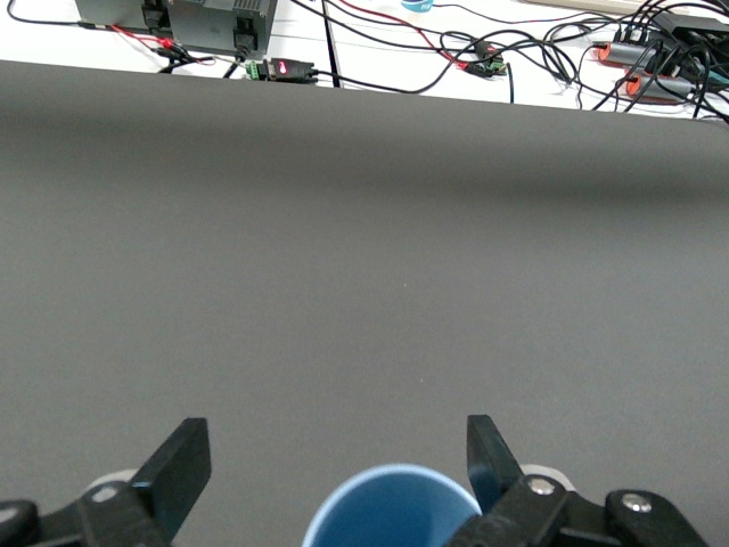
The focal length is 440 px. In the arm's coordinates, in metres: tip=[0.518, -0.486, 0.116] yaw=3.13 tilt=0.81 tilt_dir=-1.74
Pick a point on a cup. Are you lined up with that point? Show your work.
Cup: pixel (392, 511)
Going straight down, the gripper lands at: (318, 519)
Offset right in the picture ≈ 0.025 m
Offset up in the picture ≈ -0.015 m
Picture right, in the arm's axes = (cos(yaw), sin(yaw)) = (cos(3.13), sin(3.13)) = (-1.000, 0.012)
Picture up, in the arm's axes = (-sin(yaw), cos(yaw)) = (-0.012, -1.000)
Move = offset right · picture right + offset up · picture up = 0.025 · (-1.000, 0.012) + (-0.015) · (-0.012, -1.000) = (-0.025, 0.015) m
New position = tip + move = (0.518, -0.486) + (-0.025, 0.015) = (0.493, -0.471) m
Distance to move = √((-0.025)² + 0.015²) = 0.029 m
Lined up (within 0.02 m)? 0.029 ≥ 0.02, so no
